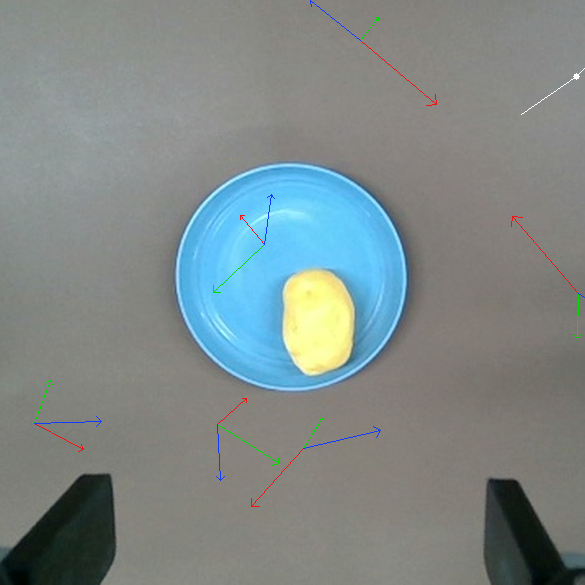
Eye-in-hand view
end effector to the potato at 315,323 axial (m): 0.358
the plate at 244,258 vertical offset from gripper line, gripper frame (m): up: 0.015
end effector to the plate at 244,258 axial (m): 0.403
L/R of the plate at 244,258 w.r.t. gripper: left
